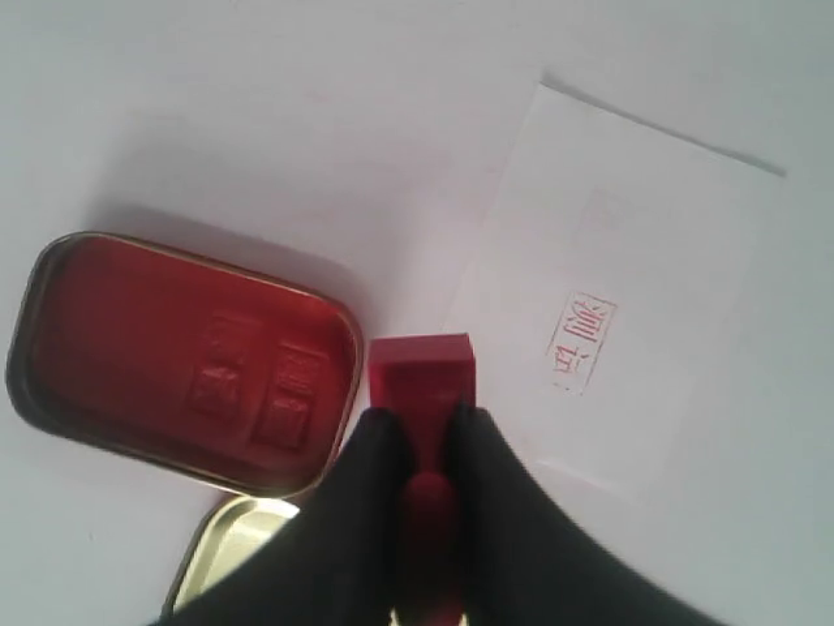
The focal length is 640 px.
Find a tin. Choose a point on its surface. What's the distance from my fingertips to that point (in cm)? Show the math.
Where the fingertips would meet: at (423, 455), depth ≈ 12.0 cm
Tin: at (184, 354), depth ≈ 26.0 cm
Ahead = object depth − fingertip depth = 26.0 − 12.0 = 14.0 cm
Right of the fingertips ≈ -9.5 cm
Down from the fingertips ≈ -0.4 cm
Straight-line distance = √(ahead² + right² + down²) = √(14.0² + (-9.5)² + (-0.4)²) = 16.9 cm
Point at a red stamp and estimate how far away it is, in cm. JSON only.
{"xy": [420, 376], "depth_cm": 11.4}
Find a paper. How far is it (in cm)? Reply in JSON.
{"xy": [652, 261], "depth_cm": 25.9}
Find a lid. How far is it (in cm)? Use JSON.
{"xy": [241, 540], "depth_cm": 26.7}
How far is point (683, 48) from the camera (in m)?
0.26
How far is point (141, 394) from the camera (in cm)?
26.1
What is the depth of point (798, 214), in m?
0.26
